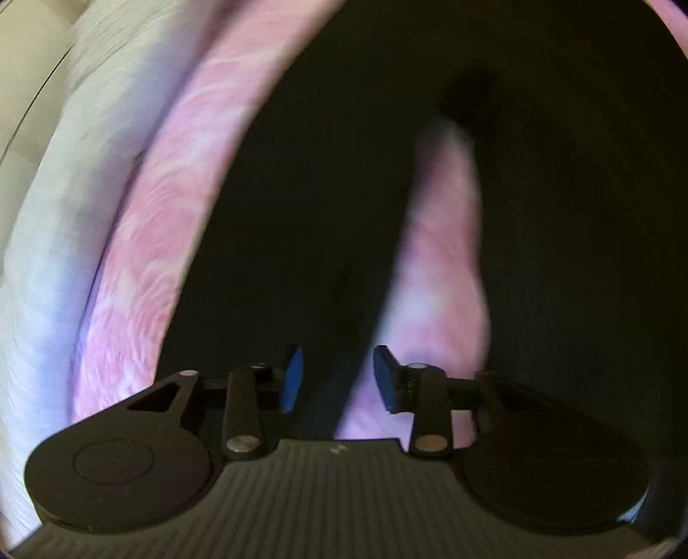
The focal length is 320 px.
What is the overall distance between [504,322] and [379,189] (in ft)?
0.38

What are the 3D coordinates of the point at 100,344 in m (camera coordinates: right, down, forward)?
(-0.315, 0.084, 0.327)

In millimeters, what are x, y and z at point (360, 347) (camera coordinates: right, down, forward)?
(12, 41, 194)

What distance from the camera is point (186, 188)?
12.29 inches

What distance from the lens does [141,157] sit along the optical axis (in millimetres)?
375

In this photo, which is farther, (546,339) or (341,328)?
(341,328)

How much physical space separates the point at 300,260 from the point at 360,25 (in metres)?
0.26

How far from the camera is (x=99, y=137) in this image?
31.5cm

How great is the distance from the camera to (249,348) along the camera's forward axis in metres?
0.21

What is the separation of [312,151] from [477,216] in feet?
0.44

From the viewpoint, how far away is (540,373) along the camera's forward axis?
150 millimetres

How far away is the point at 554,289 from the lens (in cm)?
15.8

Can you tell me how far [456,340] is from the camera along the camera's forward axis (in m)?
0.17

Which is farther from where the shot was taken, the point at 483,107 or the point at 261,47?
the point at 261,47

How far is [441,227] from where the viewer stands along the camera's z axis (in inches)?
7.46

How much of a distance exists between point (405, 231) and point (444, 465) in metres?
0.16

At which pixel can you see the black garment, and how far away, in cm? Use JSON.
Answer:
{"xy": [345, 193], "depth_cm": 21.7}

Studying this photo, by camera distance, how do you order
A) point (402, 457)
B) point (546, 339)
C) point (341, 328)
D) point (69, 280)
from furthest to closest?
point (69, 280) → point (341, 328) → point (546, 339) → point (402, 457)
